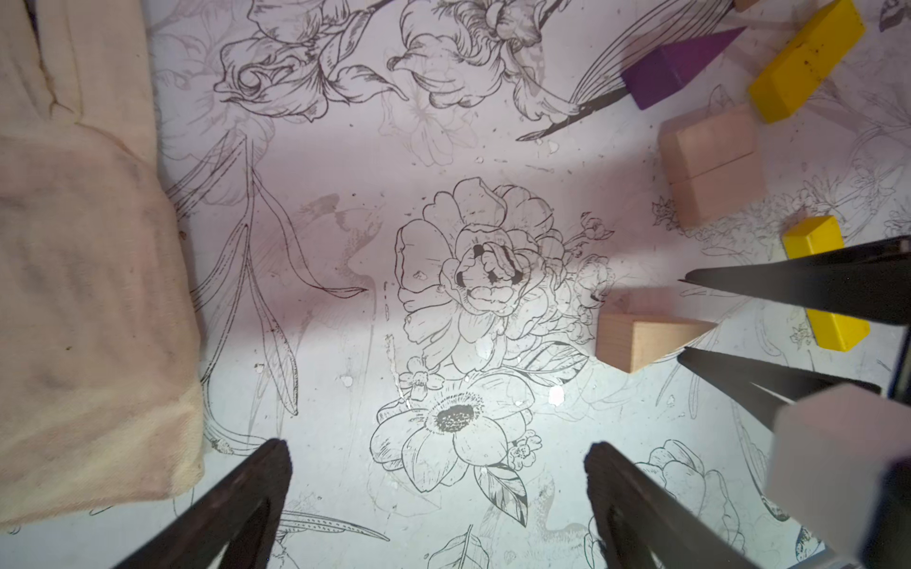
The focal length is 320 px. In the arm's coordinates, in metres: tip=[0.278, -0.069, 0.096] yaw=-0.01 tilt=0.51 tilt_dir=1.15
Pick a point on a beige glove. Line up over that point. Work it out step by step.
Beige glove: pixel (99, 334)
Going straight down, the gripper lands at: (407, 374)
Gap right in the picture ≈ -0.138 m
Gap up in the picture ≈ 0.028 m
Picture right, in the arm's axes = (cos(yaw), sin(yaw)) = (cos(-0.01), sin(-0.01)) = (1.000, -0.010)
Picture up, in the arm's axes = (-sin(yaw), cos(yaw)) = (0.010, 1.000)
Move = gap right × picture right + gap up × picture up = -0.138 × (1.000, -0.010) + 0.028 × (0.010, 1.000) = (-0.138, 0.029) m
New position = tip + move = (0.278, -0.069) + (-0.138, 0.029) = (0.140, -0.040) m
Distance to move = √((-0.138)² + 0.029²) = 0.141 m
Lined up before the move (within 0.02 m)? 0.141 ≥ 0.02, so no
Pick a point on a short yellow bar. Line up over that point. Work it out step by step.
Short yellow bar: pixel (814, 235)
Going straight down, the gripper lands at: (407, 374)
Gap right in the picture ≈ 0.280 m
Gap up in the picture ≈ 0.076 m
Picture right, in the arm's axes = (cos(yaw), sin(yaw)) = (cos(-0.01), sin(-0.01)) = (1.000, -0.010)
Picture up, in the arm's axes = (-sin(yaw), cos(yaw)) = (0.010, 1.000)
Move = gap right × picture right + gap up × picture up = 0.280 × (1.000, -0.010) + 0.076 × (0.010, 1.000) = (0.281, 0.073) m
New position = tip + move = (0.278, -0.069) + (0.281, 0.073) = (0.559, 0.004) m
Distance to move = √(0.281² + 0.073²) = 0.290 m
Lined up before the move (within 0.02 m)? 0.290 ≥ 0.02, so no
